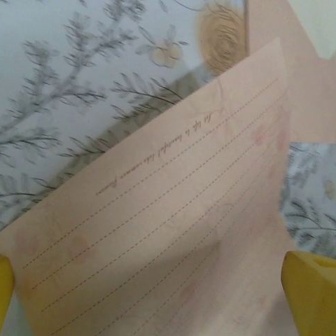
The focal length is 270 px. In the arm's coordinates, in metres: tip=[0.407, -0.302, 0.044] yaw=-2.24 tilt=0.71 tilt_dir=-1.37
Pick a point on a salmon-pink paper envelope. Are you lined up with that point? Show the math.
Salmon-pink paper envelope: pixel (327, 91)
Spot straight below the gripper: (119, 254)
Error right in the picture ≈ 0.166 m
Error up in the picture ≈ 0.097 m
Picture right, in the arm's axes = (cos(yaw), sin(yaw)) = (cos(-2.24), sin(-2.24)) = (-0.620, -0.784)
Picture up, in the arm's axes = (-sin(yaw), cos(yaw)) = (0.784, -0.620)
Move = error right × picture right + error up × picture up = 0.166 × (-0.620, -0.784) + 0.097 × (0.784, -0.620) = (-0.027, -0.190) m
Goal = tip + move = (0.407, -0.302) + (-0.027, -0.190) = (0.380, -0.492) m
Distance to move = √((-0.027)² + (-0.190)²) = 0.192 m
Lined up (within 0.02 m)? 0.192 ≥ 0.02, so no
